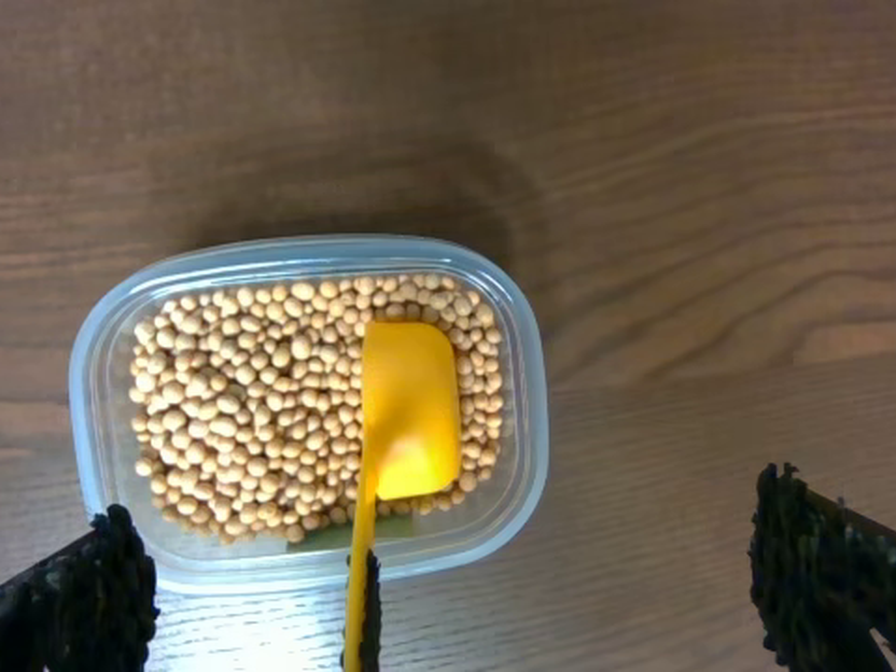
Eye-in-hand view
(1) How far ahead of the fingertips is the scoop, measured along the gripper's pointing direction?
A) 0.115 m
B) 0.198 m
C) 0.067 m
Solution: A
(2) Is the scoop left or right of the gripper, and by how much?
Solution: 0.008 m to the left
